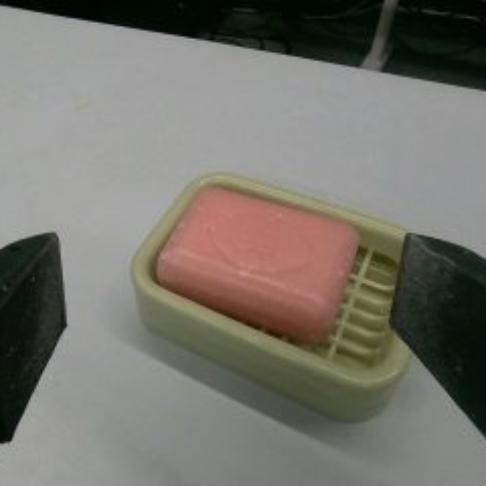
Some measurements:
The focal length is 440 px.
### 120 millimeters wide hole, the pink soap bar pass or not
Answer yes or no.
Yes

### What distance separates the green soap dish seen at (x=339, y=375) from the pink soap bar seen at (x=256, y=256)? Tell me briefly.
Estimated: 56 millimeters.

